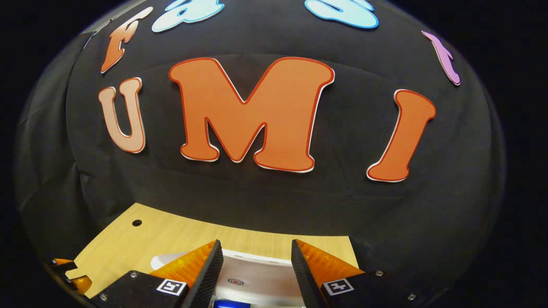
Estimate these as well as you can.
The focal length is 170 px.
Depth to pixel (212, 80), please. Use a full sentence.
Pixel (212, 80) appears at a camera distance of 12.0 in.
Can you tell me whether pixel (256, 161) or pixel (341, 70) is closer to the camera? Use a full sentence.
Of pixel (256, 161) and pixel (341, 70), the camera is closer to pixel (341, 70).
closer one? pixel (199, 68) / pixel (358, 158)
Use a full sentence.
Of pixel (199, 68) and pixel (358, 158), the camera is closer to pixel (199, 68).
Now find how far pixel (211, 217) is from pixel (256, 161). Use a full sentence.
The distance from pixel (256, 161) to pixel (211, 217) is 13.3 in.
